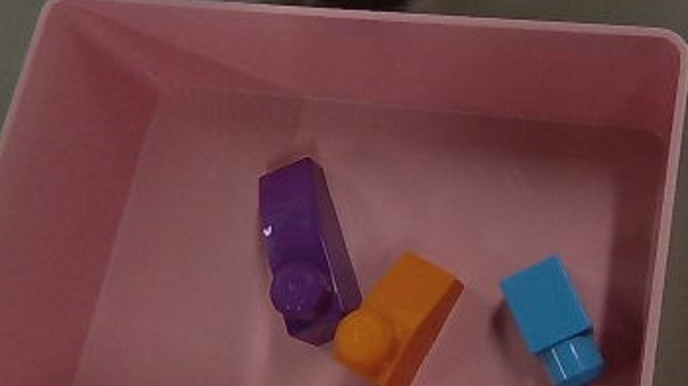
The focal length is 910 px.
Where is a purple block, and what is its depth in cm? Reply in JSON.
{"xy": [315, 290], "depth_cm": 42.5}
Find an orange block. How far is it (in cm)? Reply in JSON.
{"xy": [386, 339], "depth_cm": 41.1}
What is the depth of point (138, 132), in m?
0.536
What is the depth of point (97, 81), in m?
0.499
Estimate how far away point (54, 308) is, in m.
0.483
